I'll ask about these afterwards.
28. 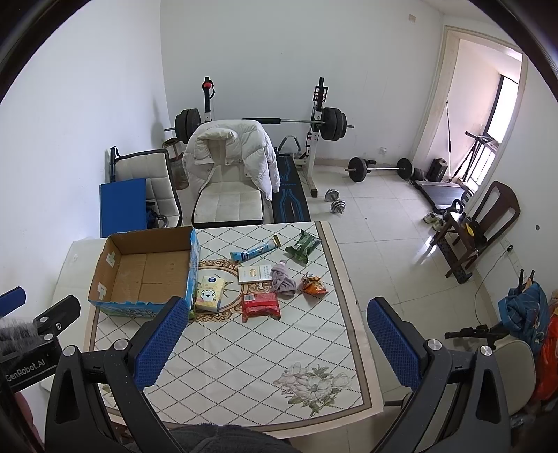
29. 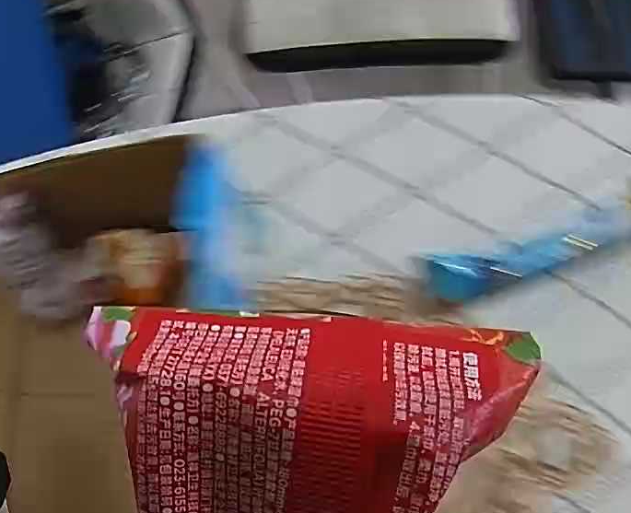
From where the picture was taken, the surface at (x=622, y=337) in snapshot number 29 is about 352mm away.
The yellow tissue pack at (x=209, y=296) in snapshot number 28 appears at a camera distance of 542mm.
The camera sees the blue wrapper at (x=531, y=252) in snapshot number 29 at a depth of 374mm.
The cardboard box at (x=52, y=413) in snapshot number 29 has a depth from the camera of 399mm.
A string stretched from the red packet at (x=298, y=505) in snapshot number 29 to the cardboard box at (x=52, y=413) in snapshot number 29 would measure 389mm.
